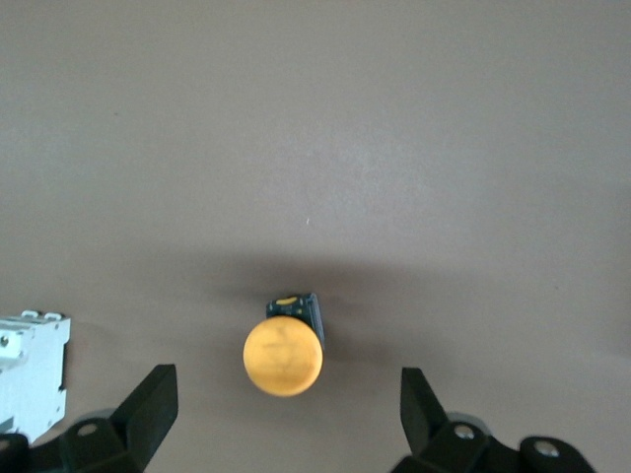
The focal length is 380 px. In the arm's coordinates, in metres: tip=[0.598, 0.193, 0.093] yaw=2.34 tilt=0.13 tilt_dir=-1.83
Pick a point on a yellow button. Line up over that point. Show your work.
Yellow button: pixel (281, 350)
Going straight down, the gripper lands at: (298, 361)
Error right in the picture ≈ -0.008 m
Error up in the picture ≈ 0.005 m
Picture right, in the arm's axes = (cos(yaw), sin(yaw)) = (cos(2.34), sin(2.34)) = (-0.696, 0.718)
Picture up, in the arm's axes = (-sin(yaw), cos(yaw)) = (-0.718, -0.696)
Move = error right × picture right + error up × picture up = -0.008 × (-0.696, 0.718) + 0.005 × (-0.718, -0.696) = (0.002, -0.009) m
Goal = tip + move = (0.598, 0.193) + (0.002, -0.009) = (0.600, 0.184) m
Distance to move = √(0.002² + (-0.009)²) = 0.009 m
Lined up before moving (within 0.02 m)? 0.009 < 0.02, so yes
